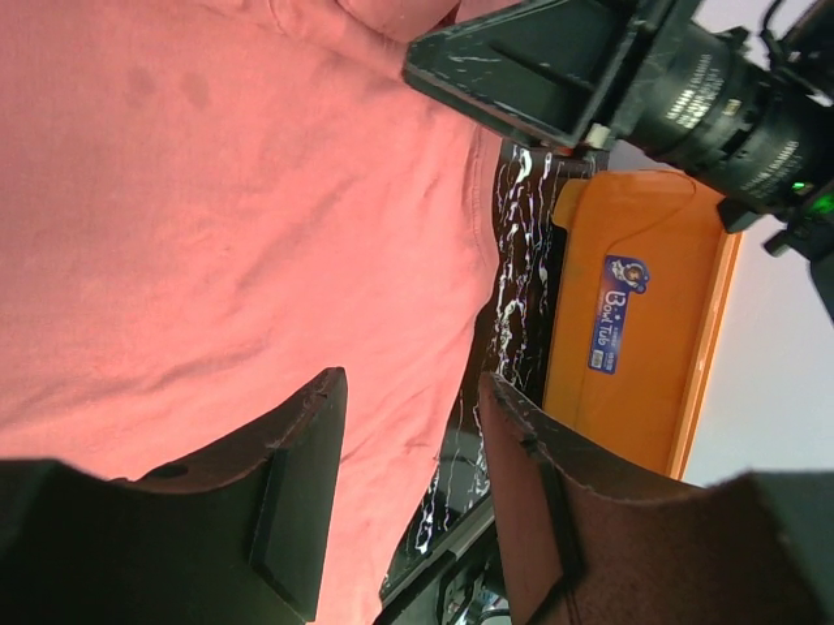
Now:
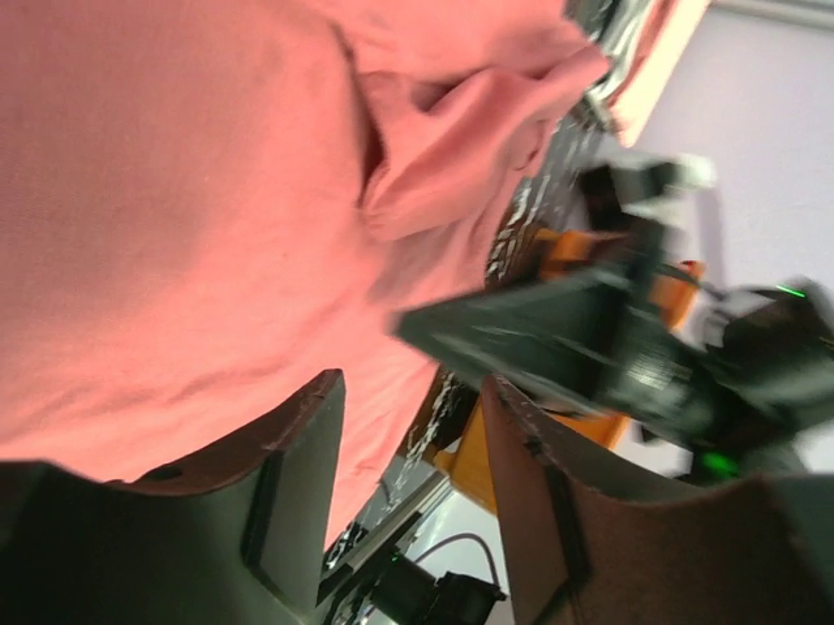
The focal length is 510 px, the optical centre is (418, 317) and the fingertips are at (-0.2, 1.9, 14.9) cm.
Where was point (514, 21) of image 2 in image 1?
out of view
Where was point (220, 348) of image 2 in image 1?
[188, 339]
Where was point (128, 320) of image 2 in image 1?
[84, 324]
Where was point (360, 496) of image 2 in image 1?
[420, 475]
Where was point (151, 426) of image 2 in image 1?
[141, 412]
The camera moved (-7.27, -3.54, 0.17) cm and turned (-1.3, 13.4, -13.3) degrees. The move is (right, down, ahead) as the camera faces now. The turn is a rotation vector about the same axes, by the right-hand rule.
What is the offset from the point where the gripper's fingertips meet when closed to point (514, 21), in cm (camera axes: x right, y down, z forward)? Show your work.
Match in image 1: out of view, so can't triangulate
Depth by eye ≈ 27.0 cm
Right of the camera ≈ 5.1 cm
Down from the camera ≈ -15.9 cm
Offset = (right, down, depth) − fingertips = (5.1, -15.9, 27.0) − (-0.2, 1.9, 14.9) = (5.3, -17.8, 12.1) cm
Between the fingers? no
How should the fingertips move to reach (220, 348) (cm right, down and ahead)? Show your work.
Match in image 1: (188, 339)
Lens distortion: small
Without the rotation = (188, 339) rotated by (1.3, -13.4, 13.3) degrees = (28, 253)
Disparity in x = 28 − 220 = -192 px
Pixels from centre = 28 − 418 = -390 px
Depth = (focal length × move right − pixels from centre × move ahead) / disparity = (510 × (-7.27) − (-390) × 0.17) / (-192) = (-3707.7 − (-66.3)) / (-192) = -3641.4 / (-192) = 19.0 cm
Right of the camera = (x − centre x) × depth / focal length = (220 − 418) × 19.0 / 510 = -7.4 cm
Down from the camera = (y − centre y) × depth / focal length = (348 − 317) × 19.0 / 510 = 1.2 cm
Offset = (right, down, depth) − fingertips = (-7.4, 1.2, 19.0) − (-0.2, 1.9, 14.9) = (-7.2, -0.7, 4.1) cm
Between the fingers? no
